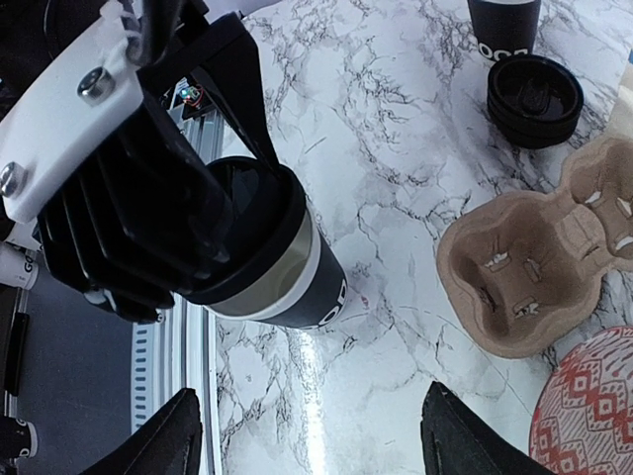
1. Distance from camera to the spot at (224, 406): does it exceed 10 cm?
yes
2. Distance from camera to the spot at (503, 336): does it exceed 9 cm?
yes
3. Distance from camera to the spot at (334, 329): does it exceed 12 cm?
yes
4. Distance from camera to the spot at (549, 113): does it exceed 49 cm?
no
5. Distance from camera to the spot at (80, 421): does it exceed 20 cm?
yes
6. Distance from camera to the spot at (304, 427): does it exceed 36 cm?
no
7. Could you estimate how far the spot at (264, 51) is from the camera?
~48.3 cm
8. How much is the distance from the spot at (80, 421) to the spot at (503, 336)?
~48.5 cm
